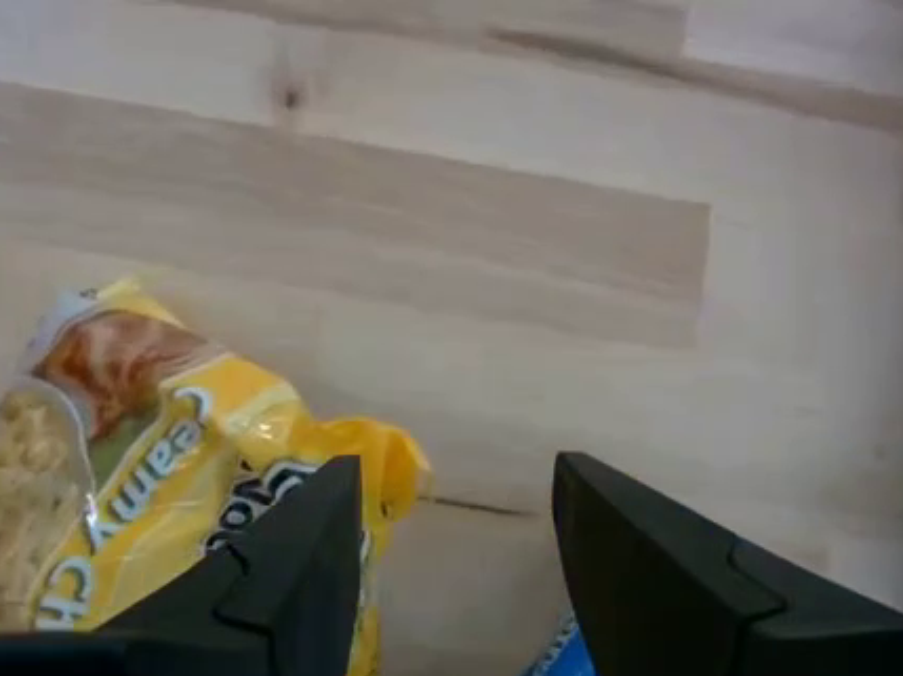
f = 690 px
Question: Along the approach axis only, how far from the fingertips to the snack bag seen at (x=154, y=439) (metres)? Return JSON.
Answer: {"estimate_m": 0.027}

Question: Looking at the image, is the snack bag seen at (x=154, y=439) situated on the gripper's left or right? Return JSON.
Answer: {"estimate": "left"}

